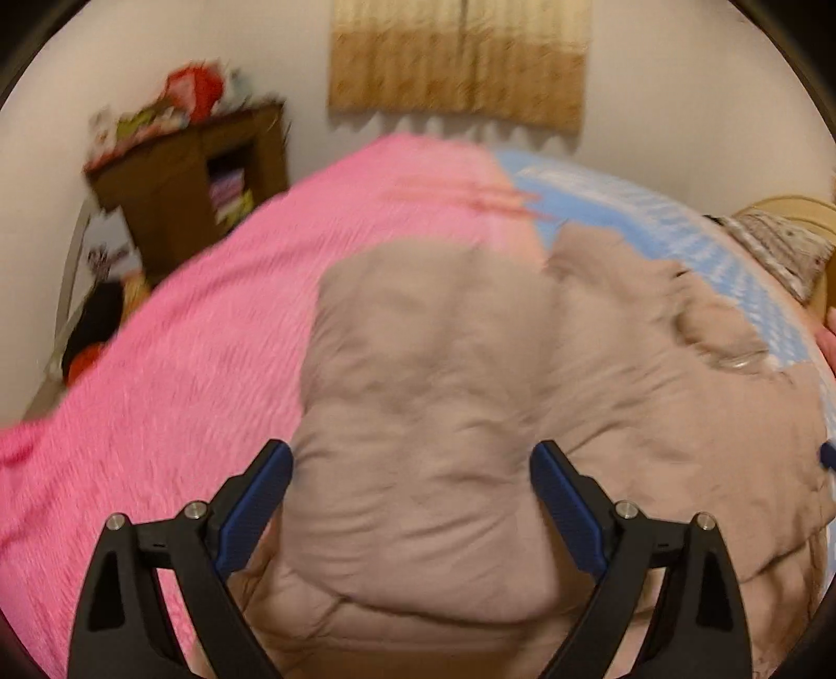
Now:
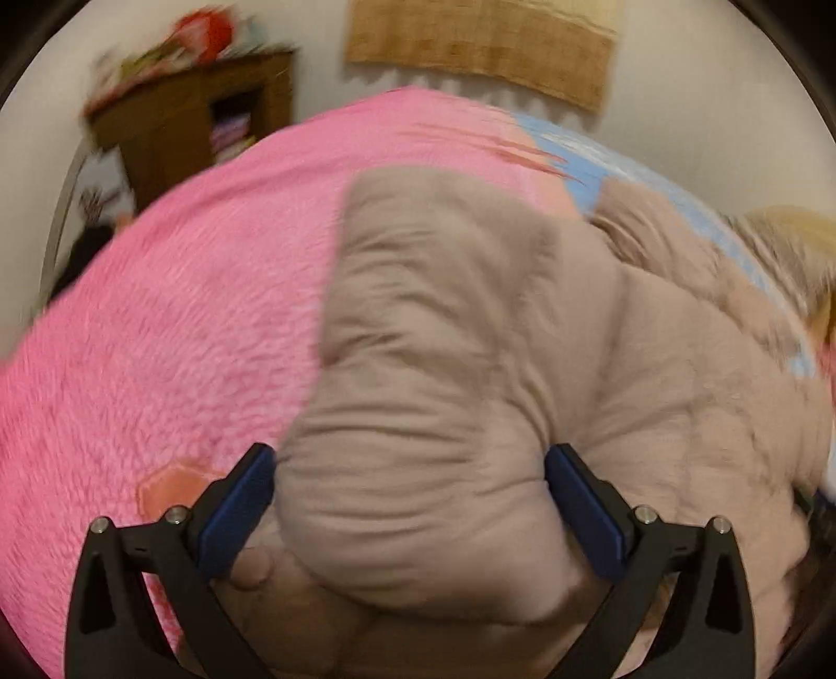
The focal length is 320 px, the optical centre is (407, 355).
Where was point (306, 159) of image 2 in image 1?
[295, 236]
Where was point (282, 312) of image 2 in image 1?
[283, 383]
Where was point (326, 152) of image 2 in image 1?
[313, 227]
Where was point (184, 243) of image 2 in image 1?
[199, 323]
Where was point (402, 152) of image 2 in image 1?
[379, 220]
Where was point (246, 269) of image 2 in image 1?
[253, 348]
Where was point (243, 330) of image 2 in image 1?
[254, 399]
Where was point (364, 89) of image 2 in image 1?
[351, 137]
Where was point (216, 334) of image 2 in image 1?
[234, 402]
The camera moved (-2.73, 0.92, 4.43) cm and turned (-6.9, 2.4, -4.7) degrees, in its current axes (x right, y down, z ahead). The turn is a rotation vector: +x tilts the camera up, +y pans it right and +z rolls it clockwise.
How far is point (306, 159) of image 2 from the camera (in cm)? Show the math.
Same point in image 1: (295, 236)
Lens distortion: too large to triangulate
Depth ≈ 25.9 cm
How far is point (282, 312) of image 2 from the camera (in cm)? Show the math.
Same point in image 1: (283, 383)
Lens distortion: too large to triangulate
Depth ≈ 14.9 cm
